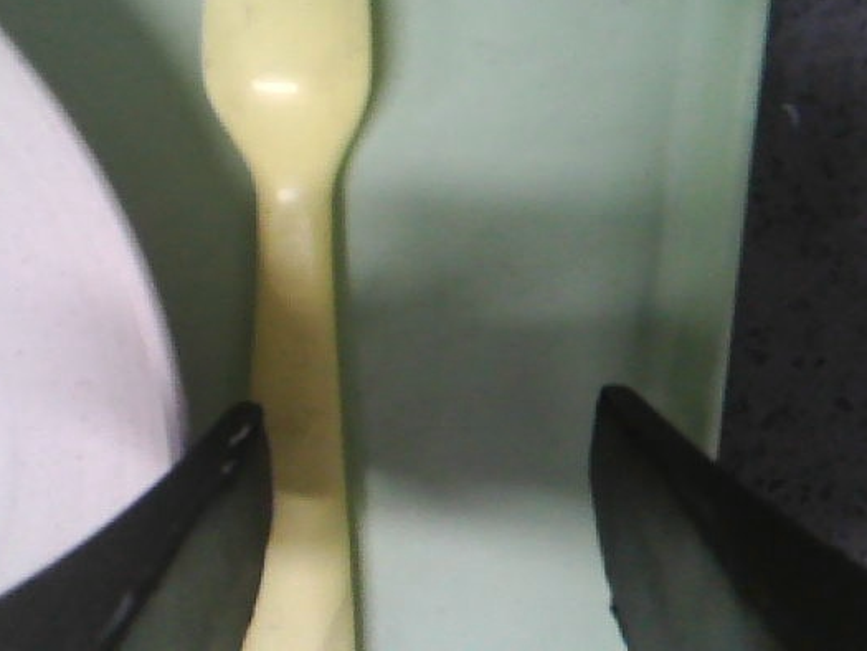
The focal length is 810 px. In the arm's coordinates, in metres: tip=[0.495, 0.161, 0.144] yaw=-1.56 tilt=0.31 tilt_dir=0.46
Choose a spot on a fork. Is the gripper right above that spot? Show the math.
Fork: at (298, 189)
Where the gripper would land: (462, 415)
Offset right in the picture ≈ -0.024 m
Offset up in the picture ≈ 0.039 m
Picture right, in the arm's axes = (cos(yaw), sin(yaw)) = (cos(-1.56), sin(-1.56)) = (0.011, -1.000)
Picture up, in the arm's axes = (-sin(yaw), cos(yaw)) = (1.000, 0.011)
Move = offset right × picture right + offset up × picture up = -0.024 × (0.011, -1.000) + 0.039 × (1.000, 0.011) = (0.039, 0.024) m
New position = tip + move = (0.495, 0.161) + (0.039, 0.024) = (0.534, 0.185) m
Distance to move = √(0.039² + 0.024²) = 0.046 m
Lined up (within 0.02 m)? 0.046 ≥ 0.02, so no
